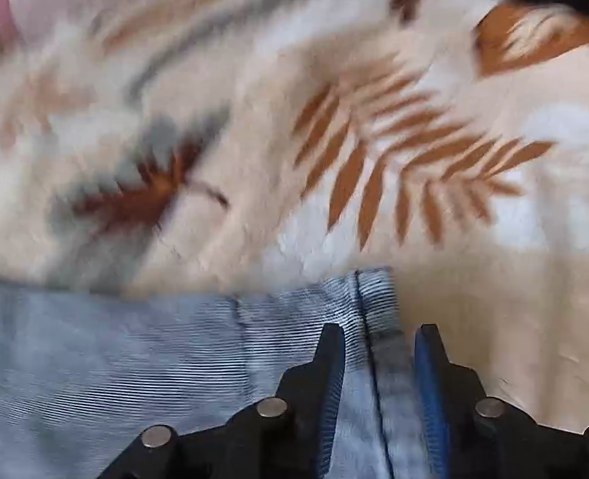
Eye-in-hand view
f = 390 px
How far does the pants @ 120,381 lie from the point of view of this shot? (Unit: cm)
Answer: Around 15.0cm.
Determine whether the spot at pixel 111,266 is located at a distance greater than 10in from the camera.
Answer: Nope.
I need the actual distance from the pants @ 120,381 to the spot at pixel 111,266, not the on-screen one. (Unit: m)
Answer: Around 0.070m.
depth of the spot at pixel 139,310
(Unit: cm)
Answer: Around 16.8cm.
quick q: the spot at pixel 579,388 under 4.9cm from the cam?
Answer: Nope.
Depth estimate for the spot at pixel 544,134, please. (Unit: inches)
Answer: Around 7.3in.
